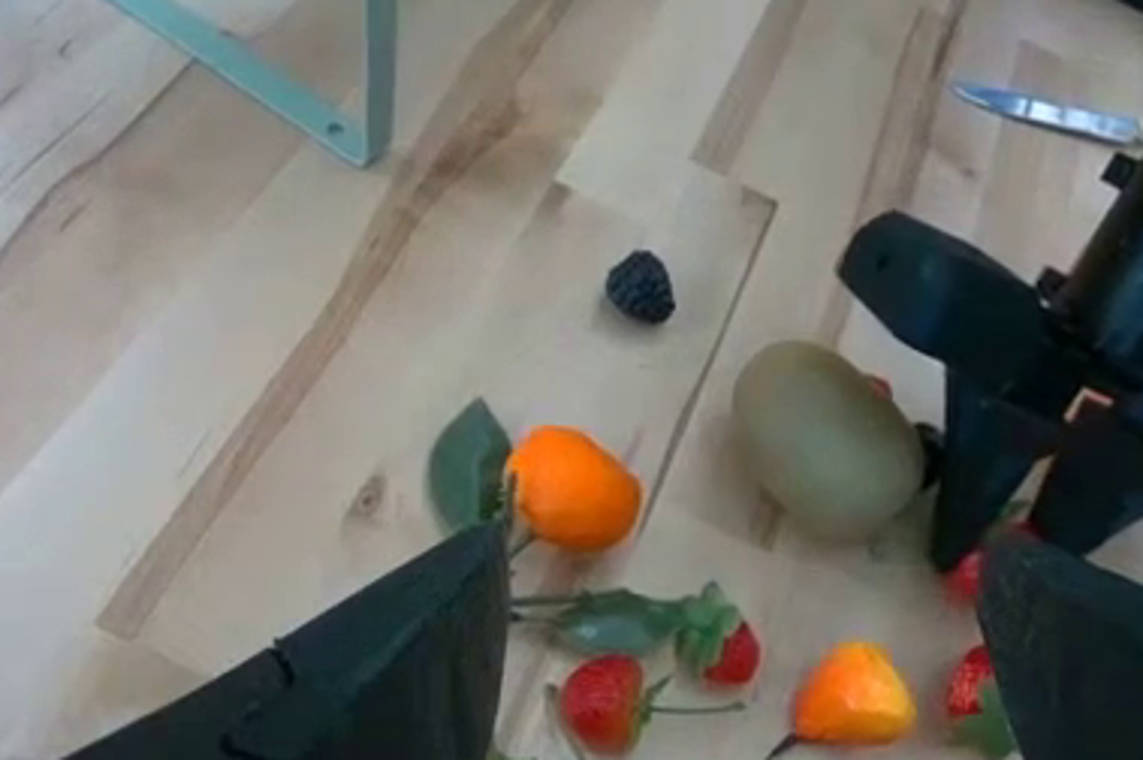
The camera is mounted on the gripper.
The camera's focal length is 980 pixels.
Estimate depth: the black berry @ 640,281. A rough figure will do. Tell me briefly. Seen from the camera, the black berry @ 640,281 lies at a depth of 14 inches.
